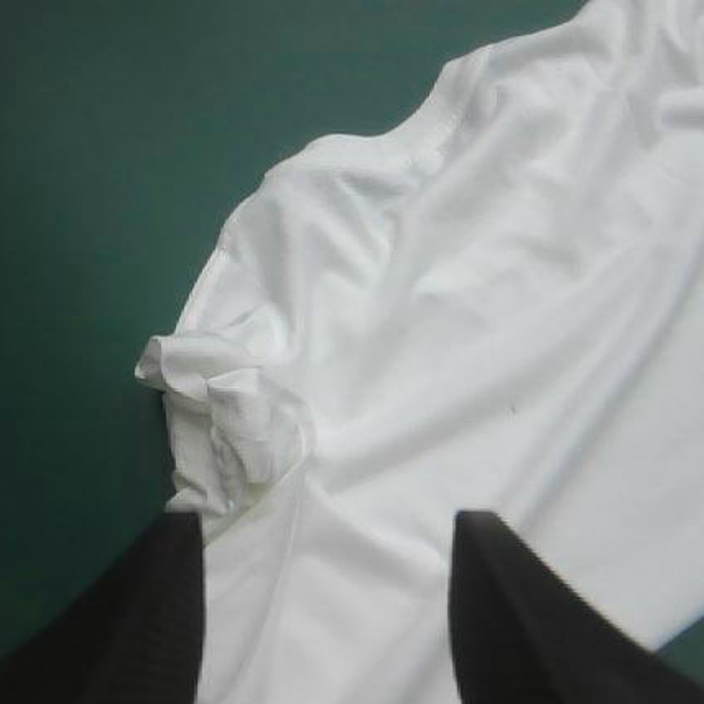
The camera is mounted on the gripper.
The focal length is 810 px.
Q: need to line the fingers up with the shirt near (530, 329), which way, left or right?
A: Right.
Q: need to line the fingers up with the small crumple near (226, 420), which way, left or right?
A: Left.
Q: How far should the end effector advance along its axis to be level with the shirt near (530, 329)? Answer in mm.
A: 310 mm.
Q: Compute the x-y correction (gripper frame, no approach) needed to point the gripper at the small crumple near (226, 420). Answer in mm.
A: Left: 43 mm, then down: 79 mm.
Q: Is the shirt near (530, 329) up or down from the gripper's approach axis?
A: Down.
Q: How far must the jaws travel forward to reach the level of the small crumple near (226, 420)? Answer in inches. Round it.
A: 9 in.
